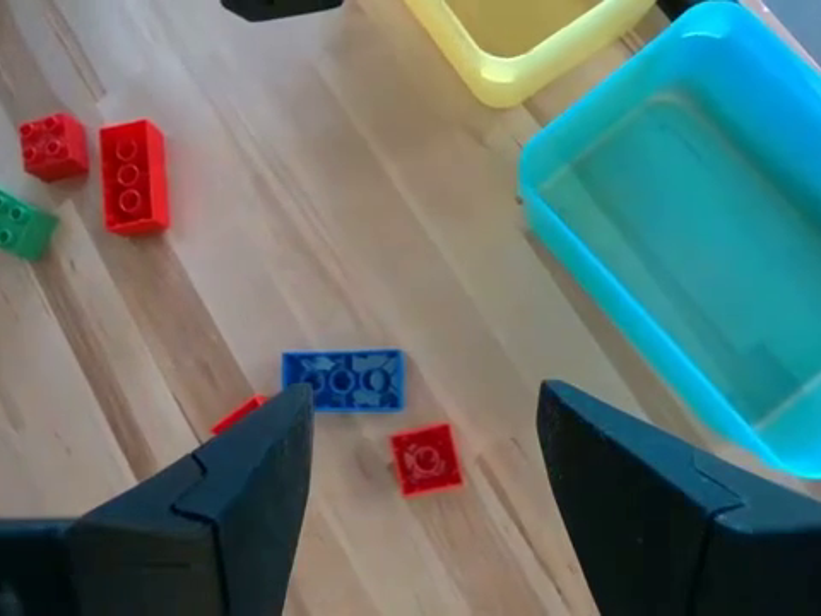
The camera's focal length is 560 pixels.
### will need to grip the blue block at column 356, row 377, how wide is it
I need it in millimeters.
roughly 33 mm

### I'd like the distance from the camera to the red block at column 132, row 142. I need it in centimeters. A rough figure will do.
I'd say 33 cm.

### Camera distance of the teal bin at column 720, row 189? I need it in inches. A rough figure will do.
That's 12 in.

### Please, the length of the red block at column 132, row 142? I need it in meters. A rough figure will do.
Roughly 0.07 m.

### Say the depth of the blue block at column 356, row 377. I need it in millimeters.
About 303 mm from the camera.

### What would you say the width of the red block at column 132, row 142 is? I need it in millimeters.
Around 37 mm across.

